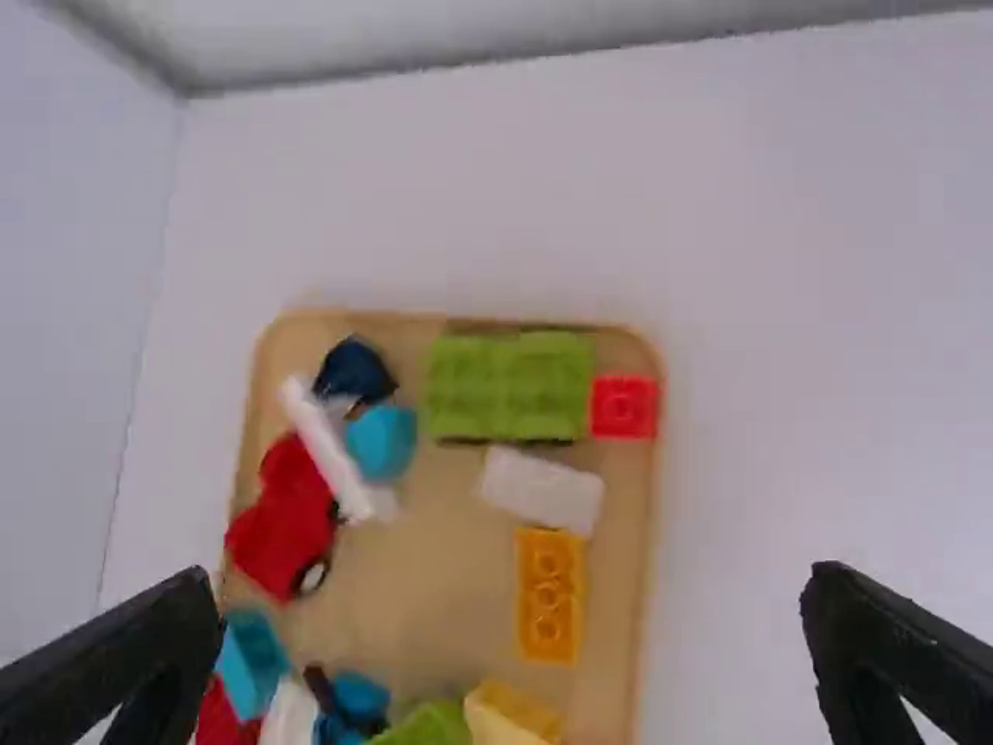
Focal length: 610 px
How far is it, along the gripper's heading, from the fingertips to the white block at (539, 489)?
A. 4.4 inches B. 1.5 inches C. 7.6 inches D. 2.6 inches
C.
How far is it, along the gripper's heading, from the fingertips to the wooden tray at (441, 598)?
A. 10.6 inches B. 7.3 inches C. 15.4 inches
B.
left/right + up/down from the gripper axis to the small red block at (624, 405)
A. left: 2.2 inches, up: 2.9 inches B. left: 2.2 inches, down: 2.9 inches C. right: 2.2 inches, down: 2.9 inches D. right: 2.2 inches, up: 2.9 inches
C.
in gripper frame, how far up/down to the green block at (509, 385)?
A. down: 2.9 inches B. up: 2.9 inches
A.
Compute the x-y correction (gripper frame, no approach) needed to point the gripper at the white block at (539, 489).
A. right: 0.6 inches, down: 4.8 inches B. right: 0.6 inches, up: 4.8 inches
A.
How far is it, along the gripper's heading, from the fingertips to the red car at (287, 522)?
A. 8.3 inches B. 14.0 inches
A.
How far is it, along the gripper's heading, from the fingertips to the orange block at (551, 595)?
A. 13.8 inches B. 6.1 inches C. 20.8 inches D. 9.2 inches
B.
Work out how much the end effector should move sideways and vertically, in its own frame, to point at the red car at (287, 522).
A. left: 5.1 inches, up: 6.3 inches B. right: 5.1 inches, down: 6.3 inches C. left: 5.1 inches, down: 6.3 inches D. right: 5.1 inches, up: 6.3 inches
C.
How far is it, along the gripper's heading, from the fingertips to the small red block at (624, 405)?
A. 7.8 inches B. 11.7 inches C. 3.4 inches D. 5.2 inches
A.
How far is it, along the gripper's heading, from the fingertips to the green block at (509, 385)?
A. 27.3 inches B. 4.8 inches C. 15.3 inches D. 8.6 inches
D.
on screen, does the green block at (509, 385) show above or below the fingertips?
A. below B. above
B.
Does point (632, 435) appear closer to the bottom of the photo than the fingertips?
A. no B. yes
A.
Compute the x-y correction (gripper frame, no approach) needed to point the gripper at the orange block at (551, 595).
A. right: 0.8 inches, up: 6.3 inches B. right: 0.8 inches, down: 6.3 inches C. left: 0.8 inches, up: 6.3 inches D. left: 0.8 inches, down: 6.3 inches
B.
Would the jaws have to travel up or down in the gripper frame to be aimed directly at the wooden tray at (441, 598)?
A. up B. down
B.
